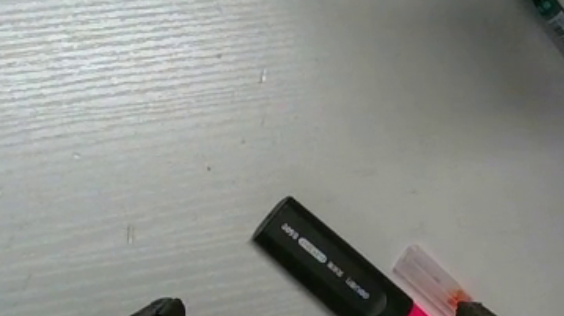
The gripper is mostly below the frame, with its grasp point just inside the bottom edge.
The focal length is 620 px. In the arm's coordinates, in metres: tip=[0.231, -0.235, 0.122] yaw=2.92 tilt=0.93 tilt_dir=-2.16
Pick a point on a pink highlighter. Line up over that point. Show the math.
Pink highlighter: pixel (352, 290)
Spot straight below the gripper: (210, 276)
Error right in the picture ~ 0.057 m
Error up in the picture ~ -0.006 m
Picture right, in the arm's axes = (cos(yaw), sin(yaw)) = (cos(2.92), sin(2.92)) = (-0.976, 0.220)
Picture up, in the arm's axes = (-sin(yaw), cos(yaw)) = (-0.220, -0.976)
Move = error right * picture right + error up * picture up = 0.057 * (-0.976, 0.220) + (-0.006) * (-0.220, -0.976) = (-0.054, 0.018) m
Goal = tip + move = (0.231, -0.235) + (-0.054, 0.018) = (0.177, -0.217) m
Distance to move = sqrt((-0.054)**2 + 0.018**2) = 0.057 m
Already lined up (within 0.02 m)? 0.057 >= 0.02, so no
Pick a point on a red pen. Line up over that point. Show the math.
Red pen: pixel (426, 274)
Spot straight below the gripper: (210, 276)
Error right in the picture ~ 0.099 m
Error up in the picture ~ -0.001 m
Picture right, in the arm's axes = (cos(yaw), sin(yaw)) = (cos(2.92), sin(2.92)) = (-0.976, 0.220)
Picture up, in the arm's axes = (-sin(yaw), cos(yaw)) = (-0.220, -0.976)
Move = error right * picture right + error up * picture up = 0.099 * (-0.976, 0.220) + (-0.001) * (-0.220, -0.976) = (-0.096, 0.023) m
Goal = tip + move = (0.231, -0.235) + (-0.096, 0.023) = (0.135, -0.212) m
Distance to move = sqrt((-0.096)**2 + 0.023**2) = 0.099 m
Already lined up (within 0.02 m)? 0.099 >= 0.02, so no
